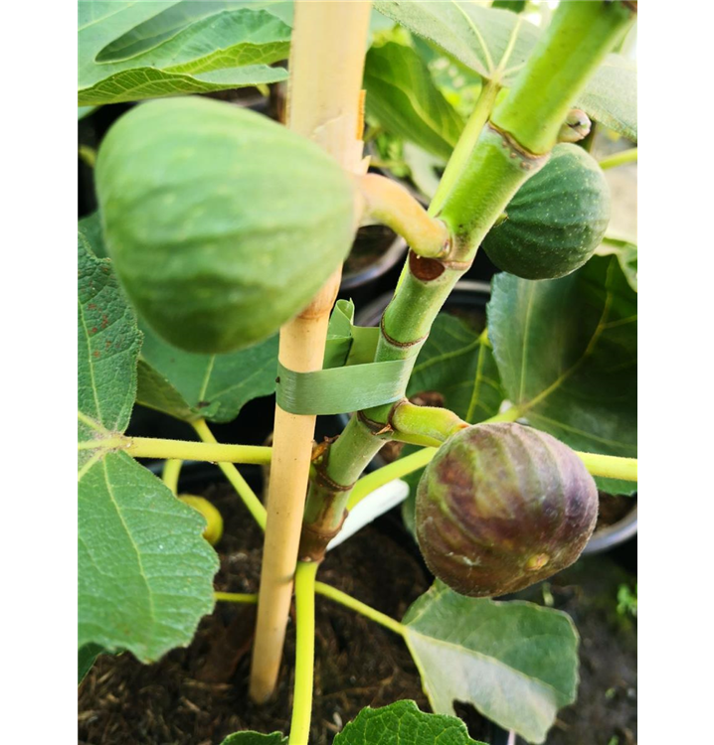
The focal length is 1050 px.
**Estimate the camera's range to the surface at [486, 563].**
251mm

**Looking at this photo, would you say the surface at [96, 583] is nearer to the camera than the large green fig at [220, 221]?**
nope

**If I'm looking through this camera, how far away is the ripening purple fig at [502, 510]?**
244mm

**The ripening purple fig at [502, 510] to the green plant tie at [344, 372], how far?**
52mm

